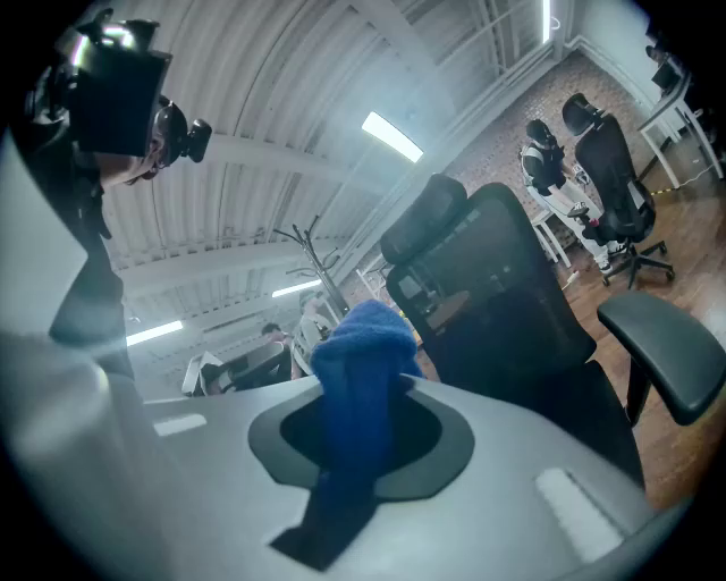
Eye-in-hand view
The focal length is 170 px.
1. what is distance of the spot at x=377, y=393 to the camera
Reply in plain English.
The depth of the spot at x=377, y=393 is 81 mm.
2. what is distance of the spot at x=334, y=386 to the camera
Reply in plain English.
The depth of the spot at x=334, y=386 is 79 mm.
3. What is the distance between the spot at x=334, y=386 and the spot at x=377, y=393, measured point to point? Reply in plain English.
The spot at x=377, y=393 lies at a distance from the spot at x=334, y=386 of about 22 mm.
